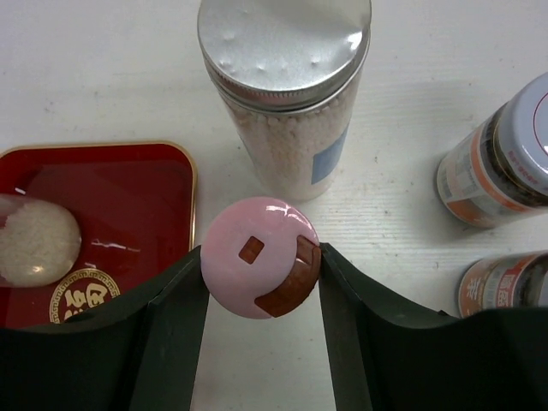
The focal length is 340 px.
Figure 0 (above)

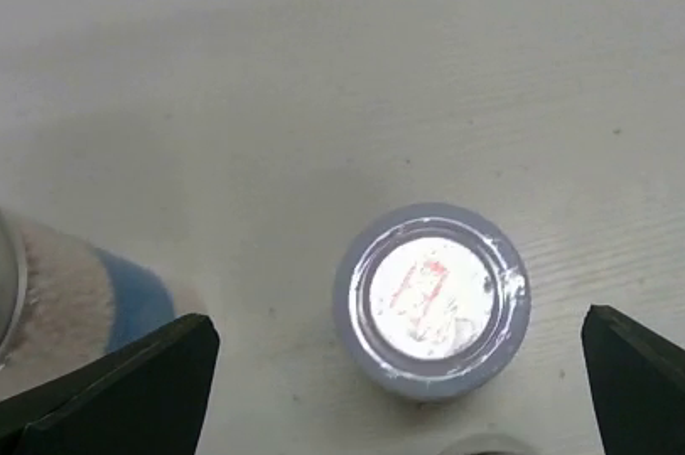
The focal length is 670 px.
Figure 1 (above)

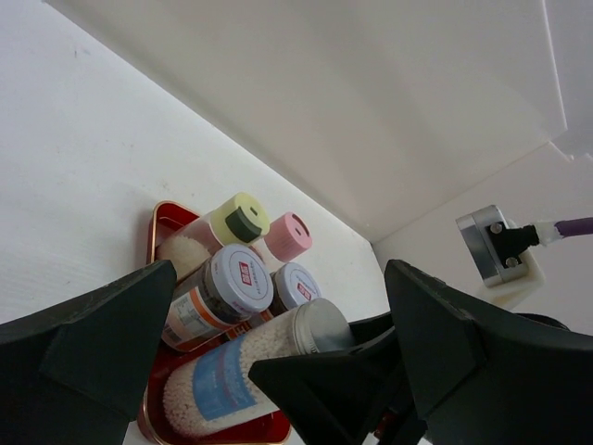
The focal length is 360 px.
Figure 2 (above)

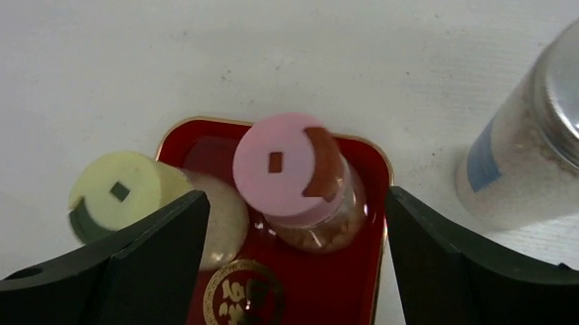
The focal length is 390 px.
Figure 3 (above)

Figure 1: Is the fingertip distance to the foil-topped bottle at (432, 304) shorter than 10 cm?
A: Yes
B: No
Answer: A
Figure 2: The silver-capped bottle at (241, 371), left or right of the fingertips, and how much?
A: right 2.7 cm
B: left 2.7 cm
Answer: B
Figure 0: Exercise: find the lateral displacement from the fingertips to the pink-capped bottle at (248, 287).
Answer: left 0.5 cm
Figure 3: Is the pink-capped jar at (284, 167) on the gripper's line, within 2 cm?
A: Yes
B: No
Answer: A
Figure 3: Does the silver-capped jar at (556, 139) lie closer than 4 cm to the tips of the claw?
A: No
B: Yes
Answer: A
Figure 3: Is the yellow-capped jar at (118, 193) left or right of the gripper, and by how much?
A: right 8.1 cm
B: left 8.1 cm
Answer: B
